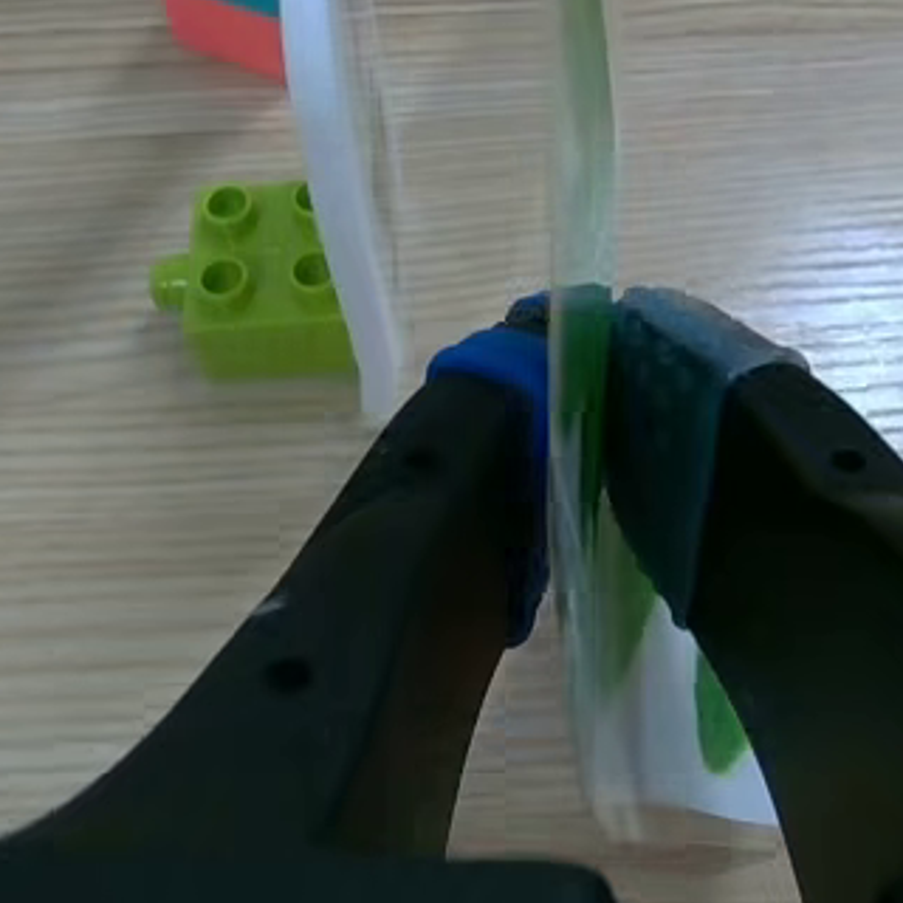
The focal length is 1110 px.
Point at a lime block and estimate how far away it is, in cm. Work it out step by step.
Location: (258, 280)
Opposite edges: (215, 187), (269, 377)
Span in the image = sqrt((269 - 215)**2 + (377 - 187)**2) = 198 px
True span ~ 3.6 cm
Depth = focal length * true span / span in the image = 1110 * 3.6 / 198 = 20.2 cm
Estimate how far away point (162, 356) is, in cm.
21.3
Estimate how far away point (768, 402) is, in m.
0.098
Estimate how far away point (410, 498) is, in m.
0.088
